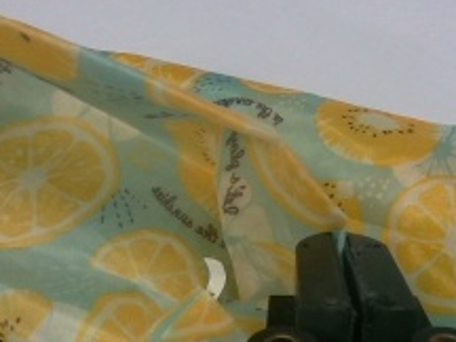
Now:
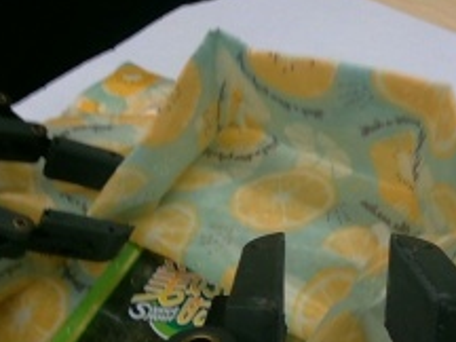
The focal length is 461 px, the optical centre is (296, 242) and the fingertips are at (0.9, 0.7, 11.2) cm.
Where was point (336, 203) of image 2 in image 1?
[116, 190]
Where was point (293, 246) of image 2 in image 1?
[56, 265]
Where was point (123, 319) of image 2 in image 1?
out of view
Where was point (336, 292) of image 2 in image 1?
[133, 319]
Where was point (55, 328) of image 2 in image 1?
out of view
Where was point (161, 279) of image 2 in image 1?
out of view
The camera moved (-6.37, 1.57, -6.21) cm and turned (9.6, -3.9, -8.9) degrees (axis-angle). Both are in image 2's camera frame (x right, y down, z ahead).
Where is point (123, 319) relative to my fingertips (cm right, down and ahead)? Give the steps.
In image 1: out of view, so can't triangulate
Depth by eye: about 22.0 cm
Right of the camera = (x - centre x) * depth / focal length = (123 - 296) * 22.0 / 461 = -8.3 cm
Down from the camera = (y - centre y) * depth / focal length = (319 - 242) * 22.0 / 461 = 3.7 cm
Offset = (right, down, depth) - fingertips = (-8.3, 3.7, 22.0) - (0.9, 0.7, 11.2) = (-9.2, 3.0, 10.8) cm
Is that point where the fingertips would close? no
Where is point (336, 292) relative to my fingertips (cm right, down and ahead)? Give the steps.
In image 1: (133, 319)
Lens distortion: small
With the camera's turn undone = (133, 319) rotated by (-9.6, 3.9, 8.9) degrees = (146, 374)
Parallax in x = 146 - 336 = -190 px
Pixels from centre = 146 - 296 = -150 px
Depth = (focal length * move right - pixels from centre * move ahead) / parallax = (461 * (-6.37) - (-150) * (-6.21)) / (-190) = (-2936.57 - 931.5) / (-190) = -3868.07 / (-190) = 20.4 cm
Right of the camera = (x - centre x) * depth / focal length = (336 - 296) * 20.4 / 461 = 1.8 cm
Down from the camera = (y - centre y) * depth / focal length = (292 - 242) * 20.4 / 461 = 2.2 cm
Offset = (right, down, depth) - fingertips = (1.8, 2.2, 20.4) - (0.9, 0.7, 11.2) = (0.9, 1.5, 9.2) cm
Is that point where the fingertips would close? no
